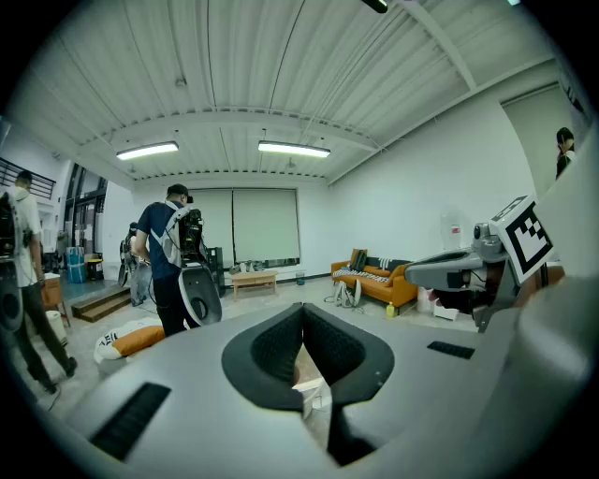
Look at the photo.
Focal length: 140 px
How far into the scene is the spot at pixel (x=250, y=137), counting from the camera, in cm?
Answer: 217.5 centimetres from the camera.
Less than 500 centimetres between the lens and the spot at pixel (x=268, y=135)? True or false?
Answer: true
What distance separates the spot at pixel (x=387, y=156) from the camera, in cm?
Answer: Its depth is about 241.1 centimetres.
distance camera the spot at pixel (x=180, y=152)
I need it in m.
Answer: Depth: 2.083 metres.
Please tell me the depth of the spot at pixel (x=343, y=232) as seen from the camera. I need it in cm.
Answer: I'd estimate 399.3 centimetres.
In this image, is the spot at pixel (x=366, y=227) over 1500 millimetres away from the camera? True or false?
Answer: true
